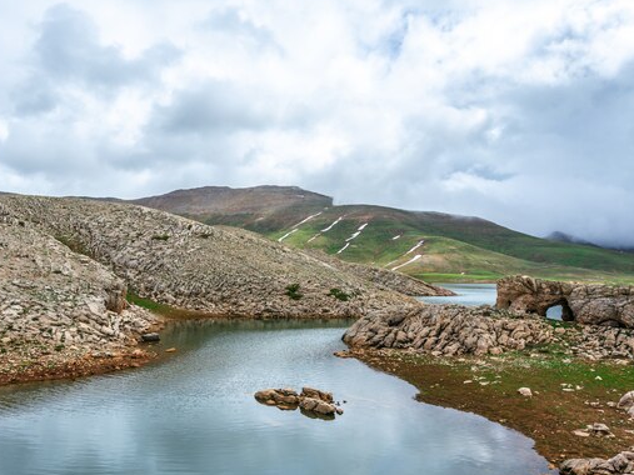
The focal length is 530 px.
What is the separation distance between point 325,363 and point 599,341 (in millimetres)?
25029

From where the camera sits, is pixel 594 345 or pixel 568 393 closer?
pixel 568 393

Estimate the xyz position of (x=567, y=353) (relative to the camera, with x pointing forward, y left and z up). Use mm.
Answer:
(47675, -21882, -10120)

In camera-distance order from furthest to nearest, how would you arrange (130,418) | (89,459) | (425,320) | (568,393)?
(425,320), (568,393), (130,418), (89,459)

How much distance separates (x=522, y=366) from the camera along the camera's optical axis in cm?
4294

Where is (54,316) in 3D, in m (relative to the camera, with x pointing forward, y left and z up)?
(47.69, 23.99, -7.25)

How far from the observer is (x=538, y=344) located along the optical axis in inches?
1999

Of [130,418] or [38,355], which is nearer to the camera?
[130,418]

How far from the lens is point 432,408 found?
3419 centimetres

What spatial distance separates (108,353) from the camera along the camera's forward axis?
44893 mm

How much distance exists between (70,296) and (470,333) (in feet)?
132

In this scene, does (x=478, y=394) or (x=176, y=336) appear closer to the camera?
(x=478, y=394)

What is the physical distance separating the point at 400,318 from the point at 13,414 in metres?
41.2

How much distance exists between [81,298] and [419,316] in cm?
3581

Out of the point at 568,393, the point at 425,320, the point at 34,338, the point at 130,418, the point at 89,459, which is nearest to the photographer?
the point at 89,459

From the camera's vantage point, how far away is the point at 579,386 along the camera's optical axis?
36.7 m

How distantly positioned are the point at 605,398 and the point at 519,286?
3146 cm

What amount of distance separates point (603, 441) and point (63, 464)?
82.7ft

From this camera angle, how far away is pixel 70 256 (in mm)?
68637

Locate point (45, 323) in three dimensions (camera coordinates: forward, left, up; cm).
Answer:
(4607, 2396, -756)

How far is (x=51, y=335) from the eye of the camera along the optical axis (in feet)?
146

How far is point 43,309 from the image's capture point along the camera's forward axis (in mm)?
48193

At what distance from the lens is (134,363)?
43545mm
